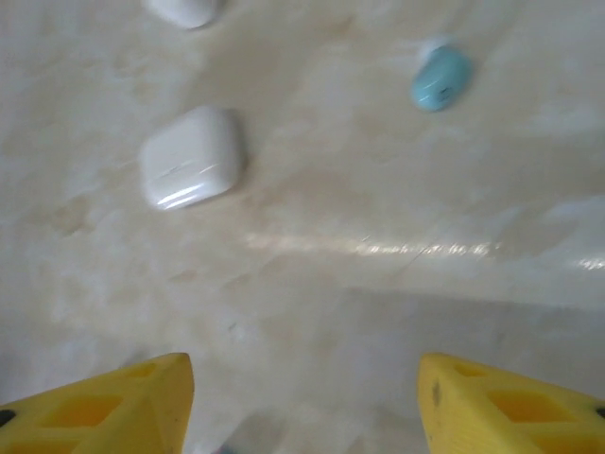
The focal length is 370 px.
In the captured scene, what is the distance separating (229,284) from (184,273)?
0.107 feet

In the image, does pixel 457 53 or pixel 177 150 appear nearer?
pixel 457 53

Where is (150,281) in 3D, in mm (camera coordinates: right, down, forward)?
(-92, 30, 223)

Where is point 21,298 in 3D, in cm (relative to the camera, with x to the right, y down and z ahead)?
(-22.9, 5.5, 29.9)

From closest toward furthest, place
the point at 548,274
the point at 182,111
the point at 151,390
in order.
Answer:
1. the point at 151,390
2. the point at 548,274
3. the point at 182,111

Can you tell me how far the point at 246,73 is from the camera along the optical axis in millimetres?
187

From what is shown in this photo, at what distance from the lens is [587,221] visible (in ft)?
0.398

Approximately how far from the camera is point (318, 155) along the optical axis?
0.168 meters

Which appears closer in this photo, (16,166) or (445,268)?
(445,268)

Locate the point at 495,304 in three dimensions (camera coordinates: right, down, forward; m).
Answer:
(0.070, 0.027, 0.134)

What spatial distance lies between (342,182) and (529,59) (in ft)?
0.265

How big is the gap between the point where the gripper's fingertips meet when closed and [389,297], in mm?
70

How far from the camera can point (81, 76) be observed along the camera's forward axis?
256 mm

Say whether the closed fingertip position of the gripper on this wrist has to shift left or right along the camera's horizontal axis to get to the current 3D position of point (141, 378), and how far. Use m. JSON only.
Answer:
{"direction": "left", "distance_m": 0.034}

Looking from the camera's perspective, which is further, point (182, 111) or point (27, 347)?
point (27, 347)

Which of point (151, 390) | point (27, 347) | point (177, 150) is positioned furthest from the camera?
point (27, 347)

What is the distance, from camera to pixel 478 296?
0.137 m

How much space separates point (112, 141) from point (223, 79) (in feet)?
0.317

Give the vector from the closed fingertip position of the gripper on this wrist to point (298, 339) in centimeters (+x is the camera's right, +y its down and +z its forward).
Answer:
(-0.3, 1.5, 8.1)

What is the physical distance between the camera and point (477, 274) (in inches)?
5.40

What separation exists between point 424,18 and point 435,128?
0.144 ft

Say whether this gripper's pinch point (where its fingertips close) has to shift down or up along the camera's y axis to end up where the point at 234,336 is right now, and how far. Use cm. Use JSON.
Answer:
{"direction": "down", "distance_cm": 1.9}

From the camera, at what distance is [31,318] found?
29.2 cm

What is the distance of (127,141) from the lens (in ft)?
0.764

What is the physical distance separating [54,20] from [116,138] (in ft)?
0.392

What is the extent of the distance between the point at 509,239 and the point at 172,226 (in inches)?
6.70

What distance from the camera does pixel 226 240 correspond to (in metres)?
0.195
